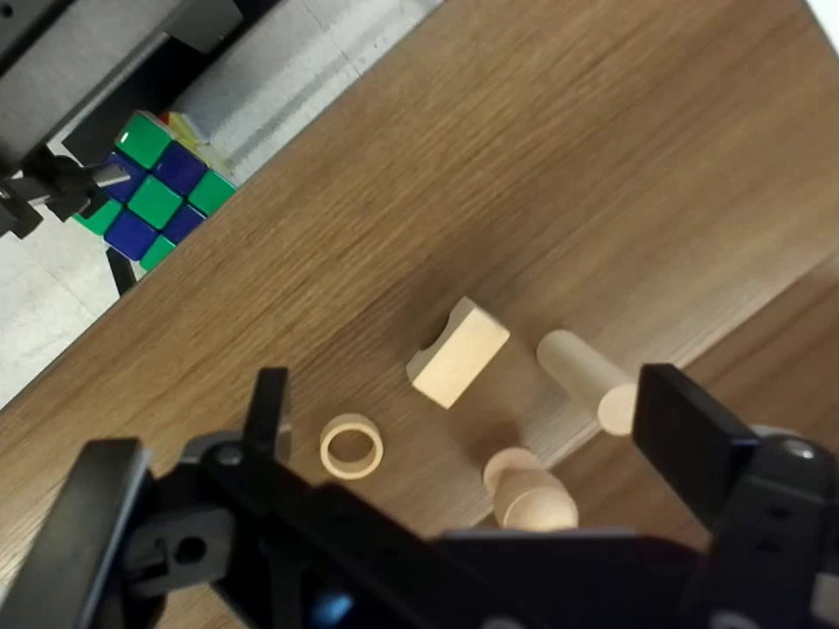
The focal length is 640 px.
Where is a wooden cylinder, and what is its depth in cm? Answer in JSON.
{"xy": [599, 385], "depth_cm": 34.5}
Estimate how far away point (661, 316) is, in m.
0.42
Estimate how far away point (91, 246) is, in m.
1.09
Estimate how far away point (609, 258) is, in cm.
40.5
